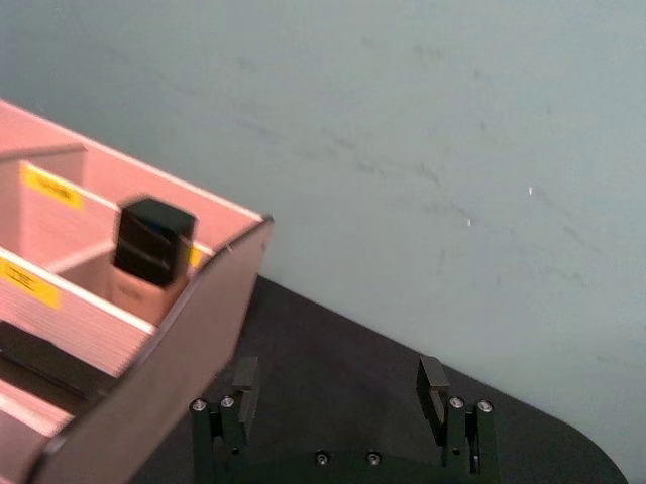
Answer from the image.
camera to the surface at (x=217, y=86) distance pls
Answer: Roughly 43.8 centimeters.
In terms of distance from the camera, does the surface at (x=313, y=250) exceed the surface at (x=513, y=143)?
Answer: Yes.
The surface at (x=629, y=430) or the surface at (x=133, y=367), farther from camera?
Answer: The surface at (x=629, y=430).
